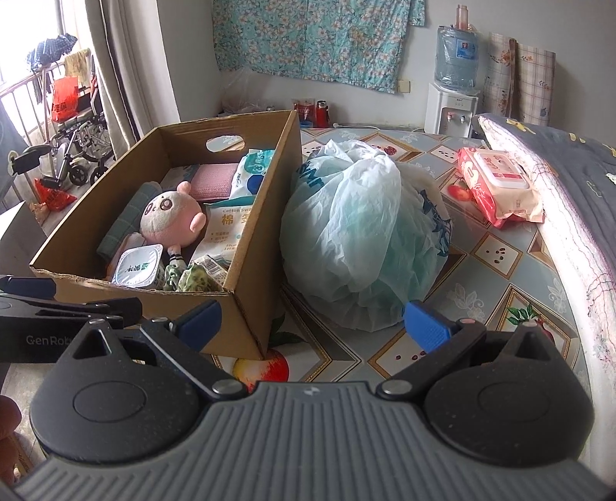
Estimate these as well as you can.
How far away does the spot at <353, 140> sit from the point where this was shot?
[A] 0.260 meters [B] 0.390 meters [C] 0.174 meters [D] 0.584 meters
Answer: B
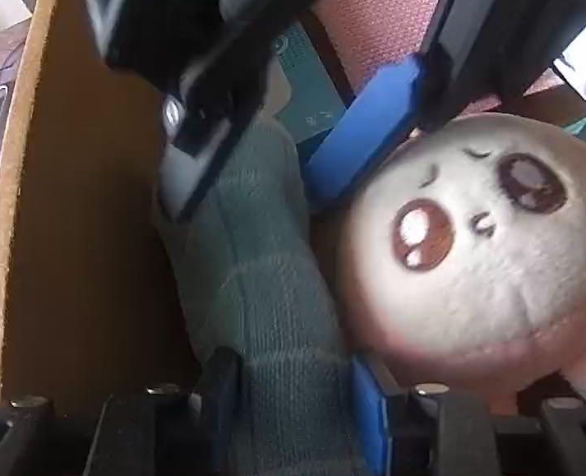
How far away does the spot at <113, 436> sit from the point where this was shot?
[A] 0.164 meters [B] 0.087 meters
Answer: B
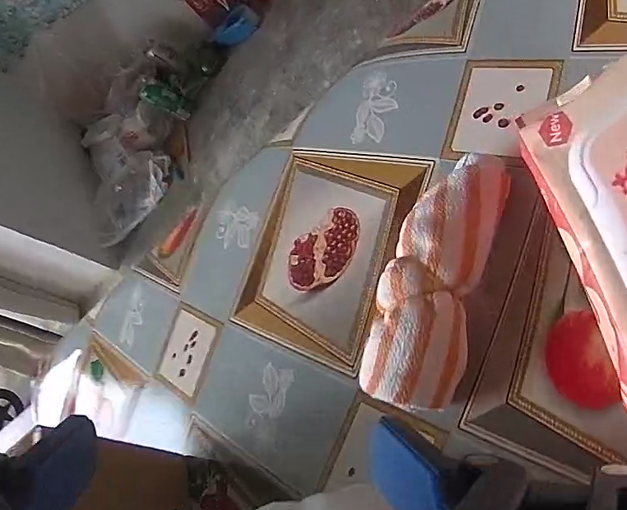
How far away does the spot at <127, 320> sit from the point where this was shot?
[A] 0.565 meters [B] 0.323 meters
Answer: A
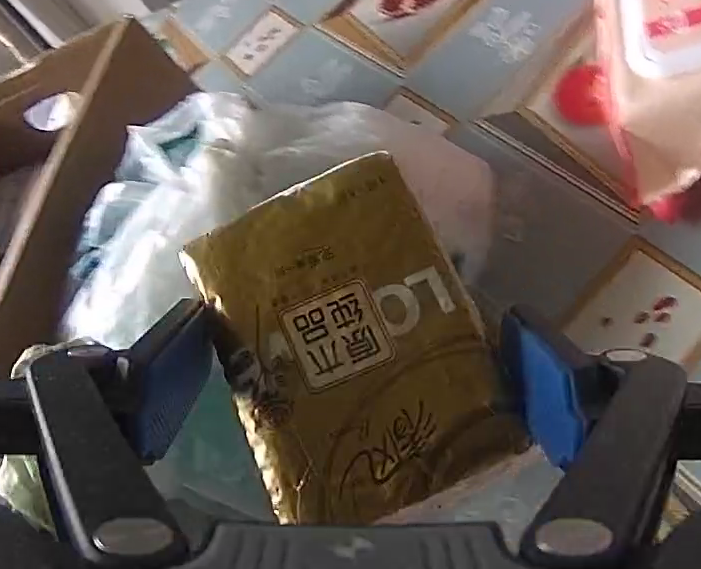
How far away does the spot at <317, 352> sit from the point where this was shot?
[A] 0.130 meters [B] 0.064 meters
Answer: A
